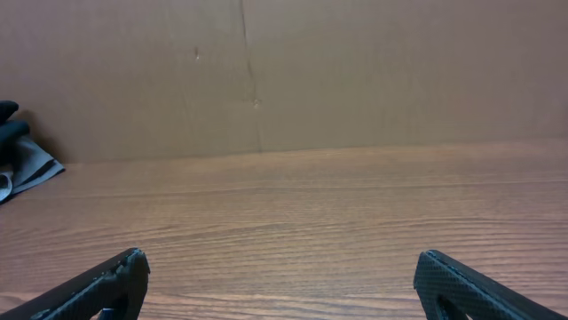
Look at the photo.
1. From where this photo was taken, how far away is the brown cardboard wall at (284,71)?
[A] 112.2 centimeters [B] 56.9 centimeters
[B]
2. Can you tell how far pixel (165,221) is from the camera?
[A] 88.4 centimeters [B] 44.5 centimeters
[B]
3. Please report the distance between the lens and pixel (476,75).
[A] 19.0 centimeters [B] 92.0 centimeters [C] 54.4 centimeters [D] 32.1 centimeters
[C]
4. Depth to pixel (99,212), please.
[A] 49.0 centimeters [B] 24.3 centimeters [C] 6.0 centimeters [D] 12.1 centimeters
[A]
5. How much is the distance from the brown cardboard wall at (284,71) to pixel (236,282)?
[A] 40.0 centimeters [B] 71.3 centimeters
[A]
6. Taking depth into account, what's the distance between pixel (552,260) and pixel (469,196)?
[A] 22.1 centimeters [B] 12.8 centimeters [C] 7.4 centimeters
[B]
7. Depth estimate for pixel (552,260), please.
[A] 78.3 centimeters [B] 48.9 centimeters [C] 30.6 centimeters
[C]
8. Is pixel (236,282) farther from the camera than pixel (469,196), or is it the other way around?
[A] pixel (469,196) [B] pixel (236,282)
[A]
